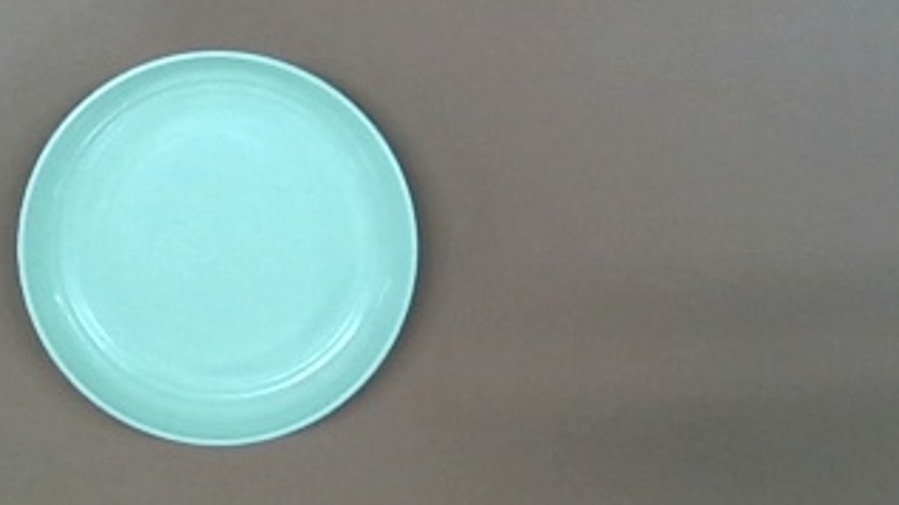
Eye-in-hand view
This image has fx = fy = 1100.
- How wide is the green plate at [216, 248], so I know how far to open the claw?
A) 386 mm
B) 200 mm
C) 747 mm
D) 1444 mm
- B) 200 mm
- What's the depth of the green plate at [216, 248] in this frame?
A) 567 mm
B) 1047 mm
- A) 567 mm
